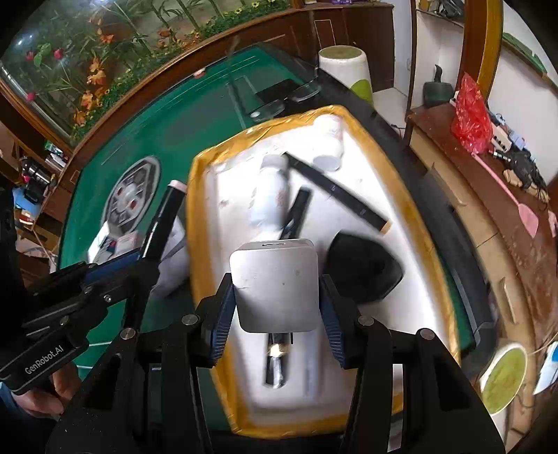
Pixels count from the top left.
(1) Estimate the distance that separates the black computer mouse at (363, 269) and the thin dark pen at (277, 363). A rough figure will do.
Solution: 106 millimeters
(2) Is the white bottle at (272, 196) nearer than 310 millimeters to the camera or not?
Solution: Yep
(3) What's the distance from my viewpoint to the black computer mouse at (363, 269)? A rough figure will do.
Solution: 157 millimeters
